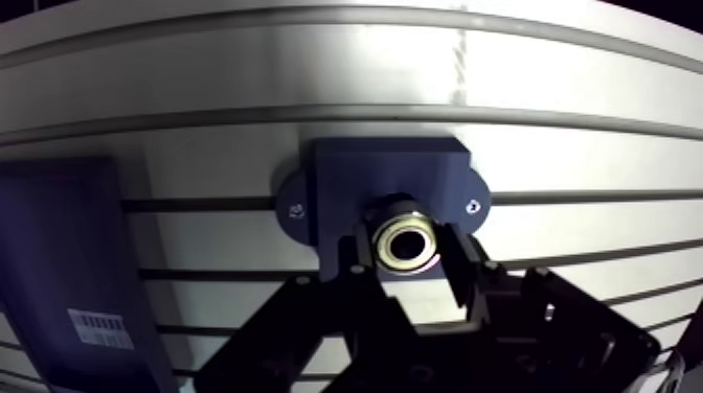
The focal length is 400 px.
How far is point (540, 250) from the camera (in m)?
0.242
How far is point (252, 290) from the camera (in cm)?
24.7
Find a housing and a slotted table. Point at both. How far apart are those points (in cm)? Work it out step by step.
Housing: at (382, 172), depth ≈ 18.8 cm
Slotted table: at (315, 64), depth ≈ 18.7 cm
Offset across the image ≈ 6.2 cm
Depth offset = 18.8 - 18.7 = 0.1 cm
Straight-line distance = √(offset across the image² + depth offset²) = √(6.2² + 0.1²) = 6.2 cm
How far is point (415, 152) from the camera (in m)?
0.186
